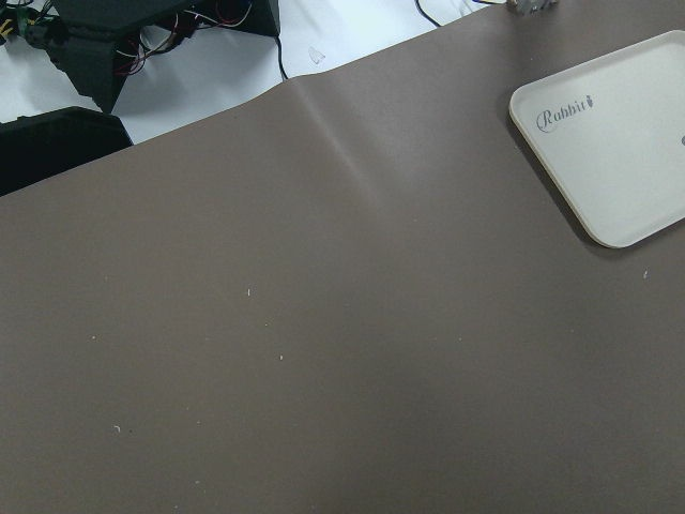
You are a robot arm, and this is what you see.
Tell me the distance between the spot at pixel (630, 116) and the spot at pixel (182, 405). Report lengths in m.
=> 0.603 meters
Tell me the distance between the spot at pixel (267, 369) and the spot at pixel (223, 49). Report lengths in m.
=> 0.477 meters
Tell me the distance between the spot at pixel (653, 171) and the spot at pixel (148, 330). Report lengths in m.
=> 0.583 meters
What depth does the camera see the spot at pixel (223, 49) at? Report lengths in m.
=> 0.706 meters
